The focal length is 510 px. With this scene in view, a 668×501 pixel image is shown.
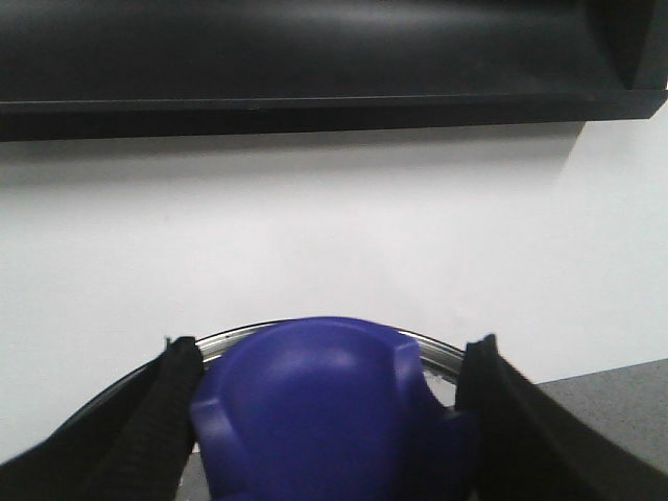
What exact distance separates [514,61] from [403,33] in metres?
0.09

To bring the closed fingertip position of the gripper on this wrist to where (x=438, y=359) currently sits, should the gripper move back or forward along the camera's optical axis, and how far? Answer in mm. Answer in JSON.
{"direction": "forward", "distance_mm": 62}

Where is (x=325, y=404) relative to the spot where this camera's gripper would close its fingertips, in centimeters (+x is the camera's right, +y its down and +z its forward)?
(-0.2, 0.4, -0.7)

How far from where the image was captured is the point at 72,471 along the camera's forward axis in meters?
0.06

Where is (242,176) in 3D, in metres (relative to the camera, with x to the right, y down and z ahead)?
(-0.071, -0.041, 0.395)

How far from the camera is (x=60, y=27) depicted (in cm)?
29.2

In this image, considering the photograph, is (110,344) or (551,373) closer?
(110,344)

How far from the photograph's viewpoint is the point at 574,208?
0.50 meters

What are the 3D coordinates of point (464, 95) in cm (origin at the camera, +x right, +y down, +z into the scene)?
(8.8, -9.1, 35.0)

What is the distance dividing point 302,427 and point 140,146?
30.8 centimetres

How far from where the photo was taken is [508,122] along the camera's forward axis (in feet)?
1.23

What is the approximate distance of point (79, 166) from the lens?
0.36 m

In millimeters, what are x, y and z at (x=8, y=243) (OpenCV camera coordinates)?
(-227, 10, 362)

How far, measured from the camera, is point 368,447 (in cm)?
10.4

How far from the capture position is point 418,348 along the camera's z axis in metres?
0.12

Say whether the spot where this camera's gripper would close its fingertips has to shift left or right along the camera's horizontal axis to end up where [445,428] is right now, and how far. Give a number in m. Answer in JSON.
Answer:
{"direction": "right", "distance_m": 0.021}

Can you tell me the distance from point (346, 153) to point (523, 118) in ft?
0.44

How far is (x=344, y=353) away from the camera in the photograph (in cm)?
11.7

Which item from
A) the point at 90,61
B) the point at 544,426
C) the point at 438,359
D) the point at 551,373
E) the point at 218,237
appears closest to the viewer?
the point at 544,426

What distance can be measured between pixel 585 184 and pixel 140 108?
40.2cm

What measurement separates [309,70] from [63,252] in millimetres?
219

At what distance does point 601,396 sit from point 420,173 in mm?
322

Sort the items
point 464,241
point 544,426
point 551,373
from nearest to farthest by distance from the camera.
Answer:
point 544,426 → point 464,241 → point 551,373

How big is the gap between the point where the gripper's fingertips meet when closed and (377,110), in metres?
0.25

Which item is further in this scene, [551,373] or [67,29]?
[551,373]

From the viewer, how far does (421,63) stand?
352 millimetres

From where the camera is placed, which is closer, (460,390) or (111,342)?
(460,390)
